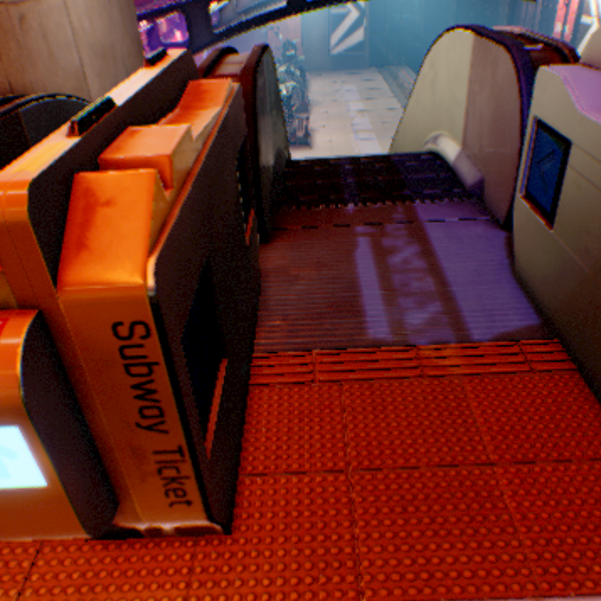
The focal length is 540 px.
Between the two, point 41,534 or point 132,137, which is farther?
point 132,137

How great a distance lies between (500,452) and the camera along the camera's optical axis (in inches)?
77.2

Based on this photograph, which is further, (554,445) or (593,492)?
(554,445)

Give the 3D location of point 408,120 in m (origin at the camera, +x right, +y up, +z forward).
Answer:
(1.36, 2.22, 6.95)

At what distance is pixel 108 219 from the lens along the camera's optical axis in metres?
1.18

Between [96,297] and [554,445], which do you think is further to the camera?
[554,445]

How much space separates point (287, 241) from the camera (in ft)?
11.8

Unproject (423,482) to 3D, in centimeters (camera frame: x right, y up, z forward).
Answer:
(44, -66, 187)

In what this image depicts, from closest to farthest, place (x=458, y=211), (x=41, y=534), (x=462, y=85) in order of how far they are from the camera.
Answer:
(x=41, y=534)
(x=458, y=211)
(x=462, y=85)

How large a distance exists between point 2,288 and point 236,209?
1.31 meters

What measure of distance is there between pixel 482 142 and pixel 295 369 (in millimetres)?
2477

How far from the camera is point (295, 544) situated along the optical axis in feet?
5.52

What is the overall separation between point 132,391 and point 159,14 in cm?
1737

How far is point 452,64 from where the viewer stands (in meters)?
4.75

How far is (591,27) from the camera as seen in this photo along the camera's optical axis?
28.6m

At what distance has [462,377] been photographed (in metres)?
2.34

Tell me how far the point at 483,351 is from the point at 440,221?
57.1 inches

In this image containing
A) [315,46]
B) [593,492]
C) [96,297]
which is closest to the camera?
[96,297]

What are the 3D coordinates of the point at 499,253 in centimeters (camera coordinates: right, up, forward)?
(121, 27, 329)

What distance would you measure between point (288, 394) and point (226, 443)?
0.60m

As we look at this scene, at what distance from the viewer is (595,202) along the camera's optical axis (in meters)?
2.16

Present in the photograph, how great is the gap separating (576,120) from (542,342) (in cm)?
97

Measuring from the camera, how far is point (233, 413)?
1.91m
